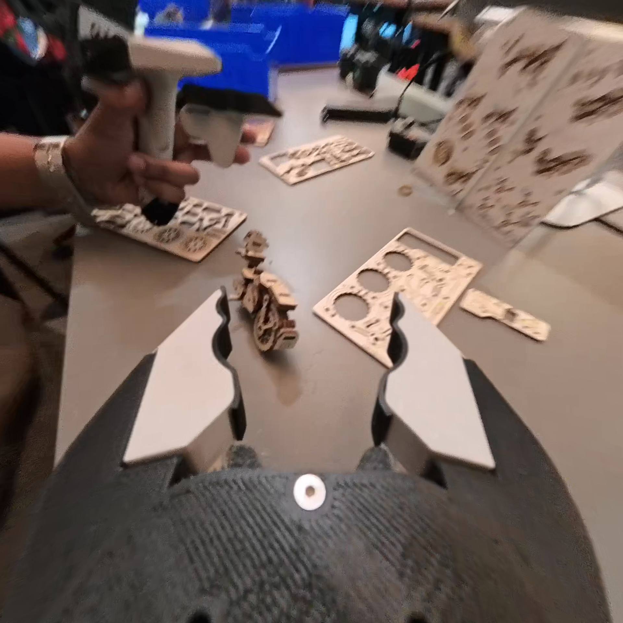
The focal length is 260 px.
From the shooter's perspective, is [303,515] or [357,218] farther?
[357,218]

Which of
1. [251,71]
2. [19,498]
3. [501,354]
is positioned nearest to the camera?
[19,498]

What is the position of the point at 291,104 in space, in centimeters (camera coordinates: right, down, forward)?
(-4.4, -45.2, 57.2)

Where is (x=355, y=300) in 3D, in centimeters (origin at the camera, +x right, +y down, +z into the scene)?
(4.1, -1.0, 24.4)

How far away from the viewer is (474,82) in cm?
29.4

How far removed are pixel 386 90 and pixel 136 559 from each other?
0.882 m

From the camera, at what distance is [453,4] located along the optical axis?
1.691 meters

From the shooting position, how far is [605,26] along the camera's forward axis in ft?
0.770

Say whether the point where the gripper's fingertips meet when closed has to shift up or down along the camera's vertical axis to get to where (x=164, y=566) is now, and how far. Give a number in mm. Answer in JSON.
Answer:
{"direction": "down", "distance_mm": 55}

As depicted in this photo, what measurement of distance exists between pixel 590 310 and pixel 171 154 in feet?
1.350

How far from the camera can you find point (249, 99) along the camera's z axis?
0.715 ft

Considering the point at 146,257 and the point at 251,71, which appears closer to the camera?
the point at 146,257

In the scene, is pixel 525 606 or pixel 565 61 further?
pixel 565 61

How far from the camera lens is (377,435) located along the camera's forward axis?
0.262ft

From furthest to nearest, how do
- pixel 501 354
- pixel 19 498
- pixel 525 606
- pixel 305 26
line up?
1. pixel 305 26
2. pixel 501 354
3. pixel 19 498
4. pixel 525 606

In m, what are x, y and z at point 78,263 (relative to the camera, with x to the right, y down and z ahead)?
(-0.235, -0.048, 0.263)

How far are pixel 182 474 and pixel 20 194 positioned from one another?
0.343 metres

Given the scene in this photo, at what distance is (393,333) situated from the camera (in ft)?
0.340

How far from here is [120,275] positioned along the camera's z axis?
25.5cm

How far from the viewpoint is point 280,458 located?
16.4 centimetres

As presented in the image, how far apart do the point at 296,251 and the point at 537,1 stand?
360 millimetres

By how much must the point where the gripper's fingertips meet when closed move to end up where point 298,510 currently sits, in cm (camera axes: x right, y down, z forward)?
(-0.2, 5.1, -10.5)

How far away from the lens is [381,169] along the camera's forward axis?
0.402 meters

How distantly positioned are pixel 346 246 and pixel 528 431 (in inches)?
9.75

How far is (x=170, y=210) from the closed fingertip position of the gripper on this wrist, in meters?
0.197

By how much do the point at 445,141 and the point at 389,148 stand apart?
134 mm

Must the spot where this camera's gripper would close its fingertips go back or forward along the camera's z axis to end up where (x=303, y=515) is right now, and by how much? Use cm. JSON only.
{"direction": "back", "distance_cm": 10.6}
